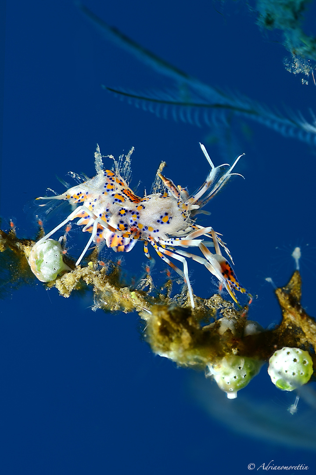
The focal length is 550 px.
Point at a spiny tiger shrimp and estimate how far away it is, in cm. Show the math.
Position in the image: (151, 219)
Endpoints: (39, 197), (225, 244)
Apparent size = √((225 - 39)² + (244 - 197)²) = 192 px
Real size ≈ 1.8 cm
Distance from the camera = focal length · real size / apparent size = 550 · 1.8 / 192 = 5.2 cm
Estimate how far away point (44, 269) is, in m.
0.052
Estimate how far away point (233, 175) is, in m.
0.052
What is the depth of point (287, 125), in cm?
4.3
